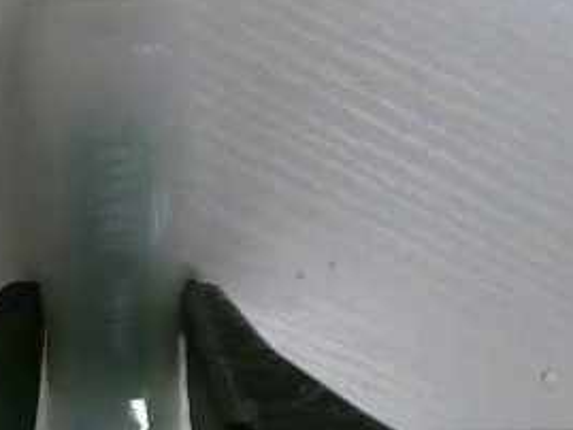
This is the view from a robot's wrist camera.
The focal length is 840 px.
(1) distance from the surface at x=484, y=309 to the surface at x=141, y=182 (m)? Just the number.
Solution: 0.068
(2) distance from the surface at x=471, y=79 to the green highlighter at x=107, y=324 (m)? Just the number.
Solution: 0.073
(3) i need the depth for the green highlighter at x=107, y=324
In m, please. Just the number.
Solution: 0.141
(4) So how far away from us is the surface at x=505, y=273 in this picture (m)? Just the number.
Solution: 0.157
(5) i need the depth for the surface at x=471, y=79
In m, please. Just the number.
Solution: 0.142
